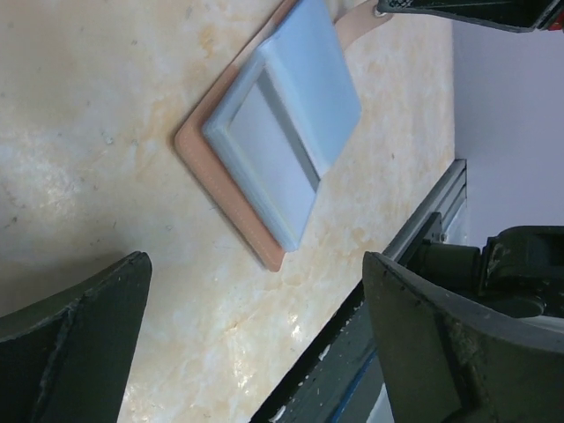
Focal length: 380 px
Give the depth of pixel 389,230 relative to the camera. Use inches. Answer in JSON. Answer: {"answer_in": 15.8}
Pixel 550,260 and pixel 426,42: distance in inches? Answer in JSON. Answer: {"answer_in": 11.0}
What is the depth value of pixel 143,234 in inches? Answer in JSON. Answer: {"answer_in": 6.1}
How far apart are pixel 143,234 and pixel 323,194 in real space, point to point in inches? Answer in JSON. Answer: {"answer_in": 6.1}
